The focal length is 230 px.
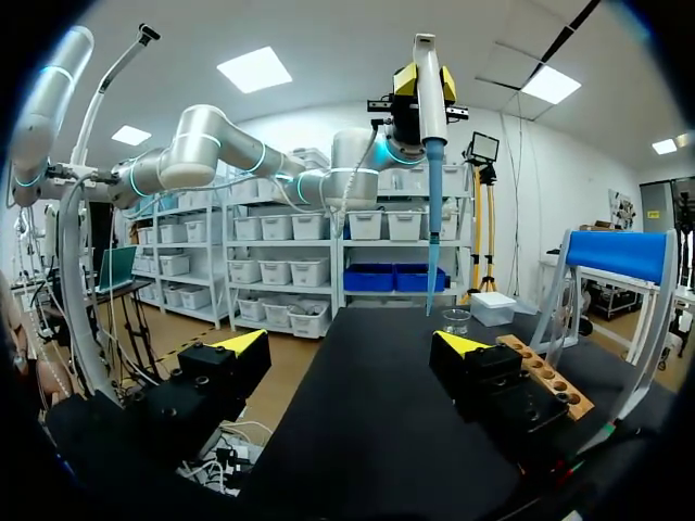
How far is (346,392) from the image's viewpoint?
0.325m

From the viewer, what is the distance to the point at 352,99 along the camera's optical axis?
2.274 metres

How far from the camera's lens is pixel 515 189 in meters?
2.130

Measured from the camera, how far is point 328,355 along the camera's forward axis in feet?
1.488

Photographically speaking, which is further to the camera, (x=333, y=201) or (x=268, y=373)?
(x=268, y=373)

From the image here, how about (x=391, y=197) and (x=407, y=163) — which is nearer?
(x=407, y=163)

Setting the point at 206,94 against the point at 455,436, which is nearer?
the point at 455,436

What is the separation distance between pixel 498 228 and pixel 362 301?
5.686 ft

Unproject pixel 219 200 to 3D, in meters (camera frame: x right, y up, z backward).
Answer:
(-1.465, 0.590, -2.191)

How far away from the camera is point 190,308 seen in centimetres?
229.2

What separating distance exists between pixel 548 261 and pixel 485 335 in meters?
2.153

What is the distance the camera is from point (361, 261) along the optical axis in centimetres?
245.8

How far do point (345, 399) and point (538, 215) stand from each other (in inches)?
118.30

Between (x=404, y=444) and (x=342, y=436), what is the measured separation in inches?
3.13

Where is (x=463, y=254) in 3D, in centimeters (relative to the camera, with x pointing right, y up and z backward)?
(117.2, -1.1, -221.9)

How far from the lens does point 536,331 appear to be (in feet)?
1.146

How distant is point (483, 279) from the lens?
1.866 metres
